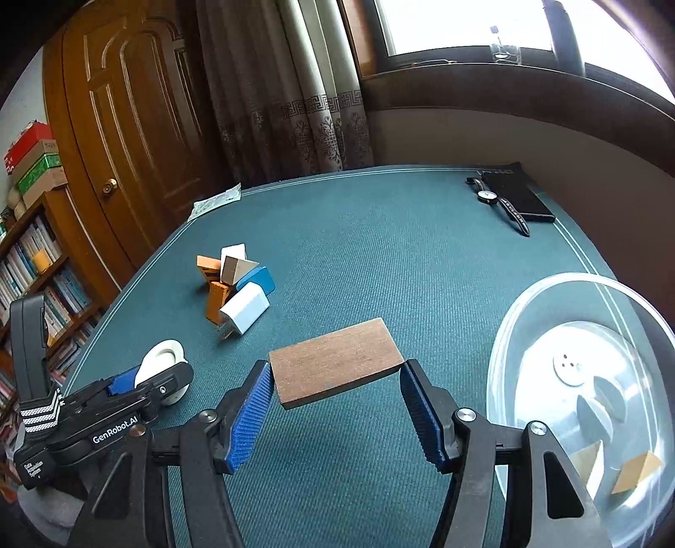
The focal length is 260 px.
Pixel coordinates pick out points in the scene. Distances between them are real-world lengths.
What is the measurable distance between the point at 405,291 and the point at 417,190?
0.776ft

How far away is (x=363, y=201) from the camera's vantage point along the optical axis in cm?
39.1

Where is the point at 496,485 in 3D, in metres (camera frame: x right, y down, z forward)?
(0.094, 0.113, 0.102)

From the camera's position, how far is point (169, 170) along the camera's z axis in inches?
33.73

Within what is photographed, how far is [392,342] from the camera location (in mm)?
121

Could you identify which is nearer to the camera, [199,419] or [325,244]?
[199,419]

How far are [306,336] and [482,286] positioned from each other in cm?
16.9

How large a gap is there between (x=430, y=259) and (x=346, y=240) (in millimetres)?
108

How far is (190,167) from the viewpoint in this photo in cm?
91.3

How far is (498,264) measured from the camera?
232mm

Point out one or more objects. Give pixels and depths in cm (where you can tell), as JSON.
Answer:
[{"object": "brown board", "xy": [335, 362], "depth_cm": 11.6}, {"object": "bookshelf", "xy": [38, 269]}, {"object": "window", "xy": [464, 25]}, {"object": "teal-covered table", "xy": [379, 261], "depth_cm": 27.4}, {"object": "clear bowl", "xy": [519, 320]}, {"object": "wooden door", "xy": [126, 126]}]

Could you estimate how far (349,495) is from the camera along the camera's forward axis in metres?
0.123

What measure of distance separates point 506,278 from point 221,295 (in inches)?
11.39

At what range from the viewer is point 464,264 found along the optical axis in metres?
0.243

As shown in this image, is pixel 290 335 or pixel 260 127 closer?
pixel 290 335

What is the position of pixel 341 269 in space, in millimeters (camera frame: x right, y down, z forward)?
(3, -29, 278)

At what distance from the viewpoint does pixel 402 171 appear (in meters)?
0.457

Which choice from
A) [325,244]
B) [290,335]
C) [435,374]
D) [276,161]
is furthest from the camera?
[276,161]
